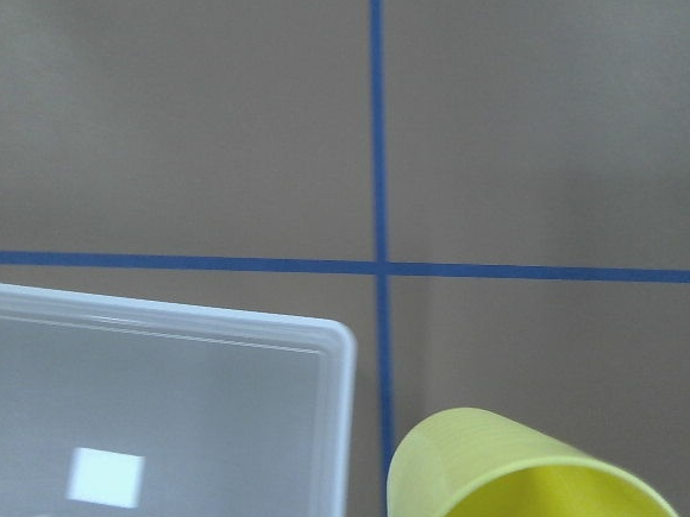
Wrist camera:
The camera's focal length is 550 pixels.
How far do you reckon the surface at 184,485 is from the surface at 665,497?
Options: 35 cm | 16 cm | 7 cm
35 cm

Less than 89 cm from the camera: is that where the surface at 265,455 is?
Options: Yes | No
Yes

What depth would a depth sensor at the camera report for the surface at 489,291?
Options: 42 cm | 60 cm | 86 cm | 124 cm
42 cm

How far into the scene is the surface at 83,95, counting from the camera?
Options: 12 cm | 23 cm | 44 cm
44 cm

What is the distance between the camera and the surface at 184,485?
Options: 26 cm | 39 cm | 17 cm
39 cm

